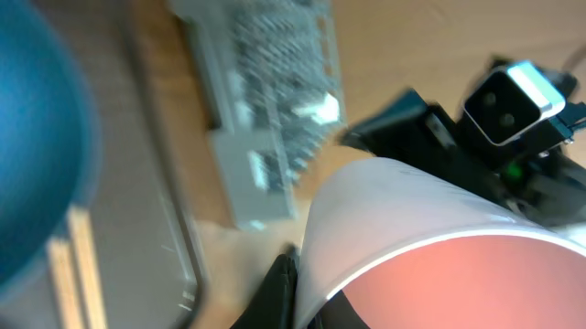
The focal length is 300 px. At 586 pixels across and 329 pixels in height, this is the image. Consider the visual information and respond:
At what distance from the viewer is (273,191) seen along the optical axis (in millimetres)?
430

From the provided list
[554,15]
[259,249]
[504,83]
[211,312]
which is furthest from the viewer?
[554,15]

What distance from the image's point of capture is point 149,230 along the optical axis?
31.3 cm

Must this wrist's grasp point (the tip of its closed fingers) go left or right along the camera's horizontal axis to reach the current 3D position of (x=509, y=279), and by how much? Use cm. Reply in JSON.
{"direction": "right", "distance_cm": 8.0}

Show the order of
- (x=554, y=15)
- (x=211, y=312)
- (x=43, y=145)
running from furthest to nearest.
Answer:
(x=554, y=15) → (x=211, y=312) → (x=43, y=145)

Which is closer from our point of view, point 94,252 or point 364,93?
point 94,252

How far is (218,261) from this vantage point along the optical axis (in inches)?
17.01

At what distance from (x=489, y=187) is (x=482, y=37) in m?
0.680

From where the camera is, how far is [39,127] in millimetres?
197

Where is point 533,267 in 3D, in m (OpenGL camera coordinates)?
(0.083, -0.036, -0.102)

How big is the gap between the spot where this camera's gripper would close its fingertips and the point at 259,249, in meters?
0.484

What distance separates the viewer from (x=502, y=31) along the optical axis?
2.276 feet

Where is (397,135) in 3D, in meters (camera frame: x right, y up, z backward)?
(0.082, 0.024, -0.237)

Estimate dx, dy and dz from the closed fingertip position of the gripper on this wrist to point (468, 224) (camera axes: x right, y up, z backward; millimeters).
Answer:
(39, 20, 29)

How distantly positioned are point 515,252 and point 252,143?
33.4 centimetres

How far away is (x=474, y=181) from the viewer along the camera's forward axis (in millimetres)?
207

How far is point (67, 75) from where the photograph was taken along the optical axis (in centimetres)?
19.4

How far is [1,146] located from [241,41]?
0.251m

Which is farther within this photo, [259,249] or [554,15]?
[554,15]

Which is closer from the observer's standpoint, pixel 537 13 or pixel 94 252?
pixel 94 252

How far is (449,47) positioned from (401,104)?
2.156ft

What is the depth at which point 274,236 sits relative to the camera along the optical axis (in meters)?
0.625

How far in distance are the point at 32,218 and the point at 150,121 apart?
0.520ft

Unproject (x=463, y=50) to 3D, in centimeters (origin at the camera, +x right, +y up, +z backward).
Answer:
(41.8, 28.5, -73.2)

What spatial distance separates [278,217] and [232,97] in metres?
0.185

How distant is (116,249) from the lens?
10.83 inches

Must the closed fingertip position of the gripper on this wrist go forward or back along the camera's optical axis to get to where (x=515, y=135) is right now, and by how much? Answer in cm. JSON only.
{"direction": "forward", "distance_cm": 8.3}
